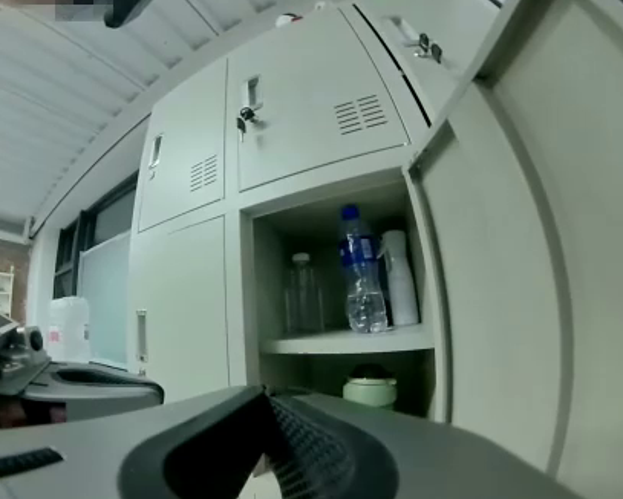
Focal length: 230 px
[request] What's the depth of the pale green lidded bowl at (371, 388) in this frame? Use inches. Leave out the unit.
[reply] 12.8
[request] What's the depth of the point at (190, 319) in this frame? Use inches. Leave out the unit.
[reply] 13.2
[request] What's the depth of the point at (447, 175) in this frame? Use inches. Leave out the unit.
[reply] 8.9
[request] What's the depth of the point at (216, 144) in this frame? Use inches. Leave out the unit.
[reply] 15.9
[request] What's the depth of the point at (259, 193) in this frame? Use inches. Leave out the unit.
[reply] 13.6
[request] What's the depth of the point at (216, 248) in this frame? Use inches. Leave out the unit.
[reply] 13.7
